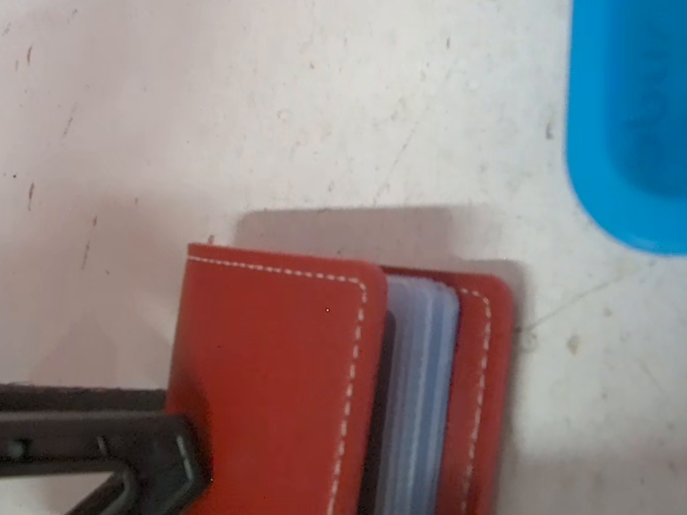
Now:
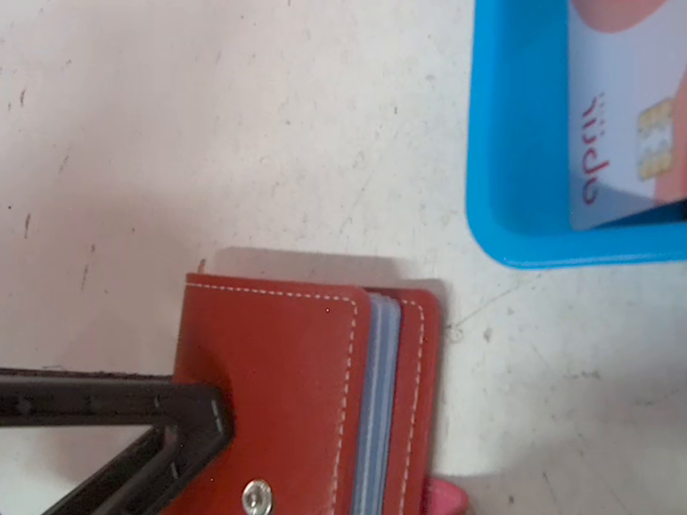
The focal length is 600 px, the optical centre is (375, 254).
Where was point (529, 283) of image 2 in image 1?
[637, 274]
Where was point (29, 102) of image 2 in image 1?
[36, 59]
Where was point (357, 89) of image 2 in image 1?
[399, 19]
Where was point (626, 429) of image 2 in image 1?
out of view
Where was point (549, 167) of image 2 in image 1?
[682, 101]
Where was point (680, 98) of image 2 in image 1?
out of view
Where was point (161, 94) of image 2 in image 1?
[169, 42]
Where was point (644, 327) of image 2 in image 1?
out of view
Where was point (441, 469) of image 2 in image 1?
out of view
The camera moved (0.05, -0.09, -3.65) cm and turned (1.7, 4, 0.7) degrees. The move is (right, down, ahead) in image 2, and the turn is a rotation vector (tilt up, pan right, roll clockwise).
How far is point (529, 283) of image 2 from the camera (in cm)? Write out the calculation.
Same point in image 1: (637, 274)
Lens distortion: small
With the camera's turn undone = (637, 274) rotated by (-1.7, -4, -0.7) degrees = (589, 288)
Shift in x = 589 - 529 = 60 px
Pixels from centre = 589 - 375 = 214 px
Depth = (focal length · move right - pixels from centre · move ahead) / shift = (600 · 0.05 - 214 · (-3.65)) / 60 = (30 - (-781.1)) / 60 = 811.1 / 60 = 13.5 cm
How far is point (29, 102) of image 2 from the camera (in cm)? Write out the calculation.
Same point in image 1: (36, 59)
Lens distortion: small, but non-square pixels can throw off triangulation
Estimated depth ≈ 28.5 cm
